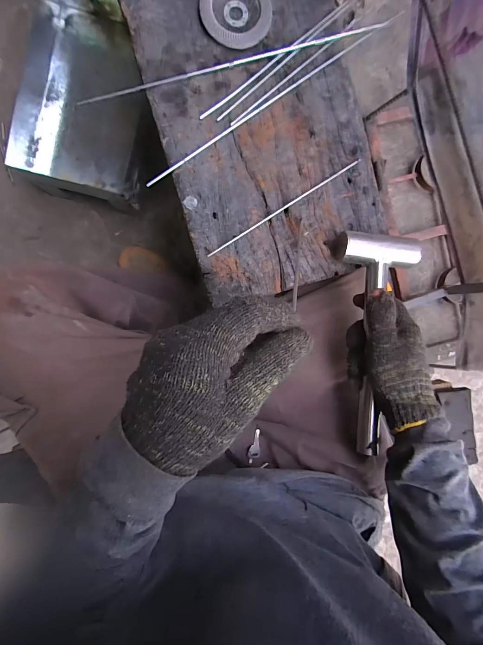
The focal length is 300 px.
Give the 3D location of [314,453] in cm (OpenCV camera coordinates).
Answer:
(9.2, 16.6, 38.4)

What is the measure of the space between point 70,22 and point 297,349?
0.858 metres

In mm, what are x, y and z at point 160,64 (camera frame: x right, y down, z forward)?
(-95, -303, 356)

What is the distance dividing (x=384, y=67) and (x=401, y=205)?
1.151 ft

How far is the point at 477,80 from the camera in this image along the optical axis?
0.566 metres

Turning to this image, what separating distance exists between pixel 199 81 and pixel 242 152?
94 mm

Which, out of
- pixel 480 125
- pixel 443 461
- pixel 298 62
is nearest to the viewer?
pixel 443 461

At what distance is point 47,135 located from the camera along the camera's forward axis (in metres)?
0.640

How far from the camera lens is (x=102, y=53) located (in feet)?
2.056

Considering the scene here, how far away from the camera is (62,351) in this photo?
0.325 meters

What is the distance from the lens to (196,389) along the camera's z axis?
16.8 cm

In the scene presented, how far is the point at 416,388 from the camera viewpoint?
1.009 feet

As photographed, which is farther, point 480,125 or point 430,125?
point 430,125

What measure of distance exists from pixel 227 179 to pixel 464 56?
1.865ft

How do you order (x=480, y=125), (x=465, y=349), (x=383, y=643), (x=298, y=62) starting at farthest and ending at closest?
(x=465, y=349) → (x=480, y=125) → (x=298, y=62) → (x=383, y=643)

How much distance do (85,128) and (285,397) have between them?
658 mm

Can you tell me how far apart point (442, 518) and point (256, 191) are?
390 mm

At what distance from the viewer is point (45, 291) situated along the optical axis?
34.2 cm

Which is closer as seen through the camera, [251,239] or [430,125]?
[251,239]

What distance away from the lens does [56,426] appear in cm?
32.8

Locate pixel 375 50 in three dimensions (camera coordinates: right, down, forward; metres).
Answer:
(0.352, -0.714, 0.798)

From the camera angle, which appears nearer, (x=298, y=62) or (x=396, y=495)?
(x=396, y=495)

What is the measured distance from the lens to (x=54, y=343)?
32.2 cm
